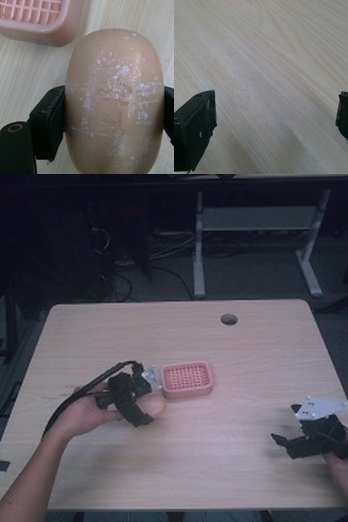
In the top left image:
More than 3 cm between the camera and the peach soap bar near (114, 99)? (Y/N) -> Y
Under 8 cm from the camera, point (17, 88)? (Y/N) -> N
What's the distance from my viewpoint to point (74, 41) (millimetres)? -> 160 mm
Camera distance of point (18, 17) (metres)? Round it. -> 0.14 m
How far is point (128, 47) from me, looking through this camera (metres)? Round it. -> 0.08 m
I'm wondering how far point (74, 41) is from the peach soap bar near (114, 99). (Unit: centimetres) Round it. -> 11 cm
